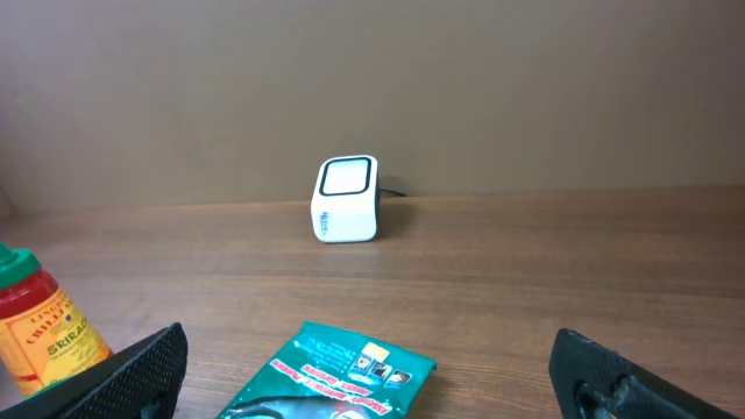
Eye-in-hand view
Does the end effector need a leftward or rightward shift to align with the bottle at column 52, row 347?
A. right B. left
B
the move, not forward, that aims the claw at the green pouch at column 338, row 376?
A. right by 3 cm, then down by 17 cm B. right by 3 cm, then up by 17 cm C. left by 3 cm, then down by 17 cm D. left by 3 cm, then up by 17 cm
C
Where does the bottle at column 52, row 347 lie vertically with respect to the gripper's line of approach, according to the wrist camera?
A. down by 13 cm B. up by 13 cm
A
